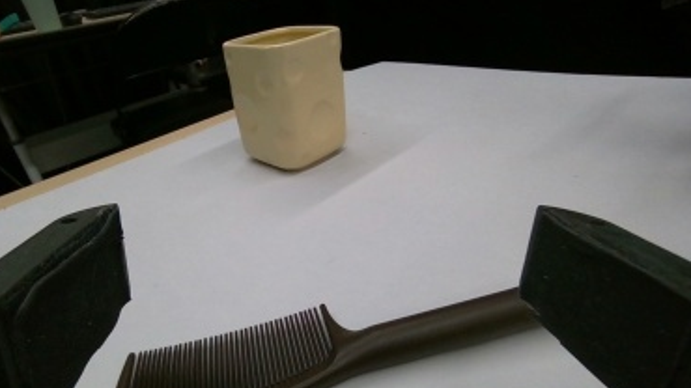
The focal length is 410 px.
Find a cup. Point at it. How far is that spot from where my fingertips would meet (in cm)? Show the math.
Where the fingertips would meet: at (329, 245), depth ~ 11.4 cm
Cup: at (284, 73), depth ~ 31.6 cm
Ahead = object depth - fingertip depth = 31.6 - 11.4 = 20.2 cm
Right of the fingertips ~ -1.8 cm
Down from the fingertips ~ -12.1 cm
Distance = sqrt(ahead**2 + right**2 + down**2) = sqrt(20.2**2 + (-1.8)**2 + (-12.1)**2) = 23.6 cm
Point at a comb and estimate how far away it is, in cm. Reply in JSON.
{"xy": [208, 383], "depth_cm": 18.5}
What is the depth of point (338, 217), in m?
0.296
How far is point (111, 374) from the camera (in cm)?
19.8
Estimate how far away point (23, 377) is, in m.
0.061
